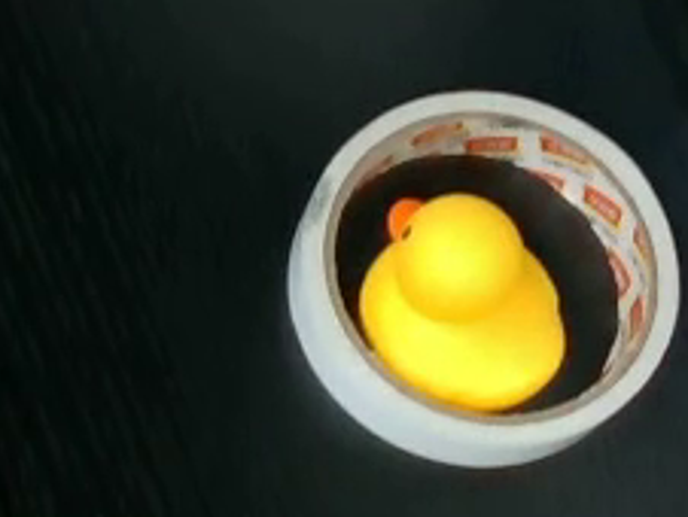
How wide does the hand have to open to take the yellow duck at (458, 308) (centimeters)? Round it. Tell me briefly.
The yellow duck at (458, 308): about 5 cm.
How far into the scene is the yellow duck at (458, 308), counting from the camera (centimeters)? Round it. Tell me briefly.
It's roughly 44 cm from the lens.
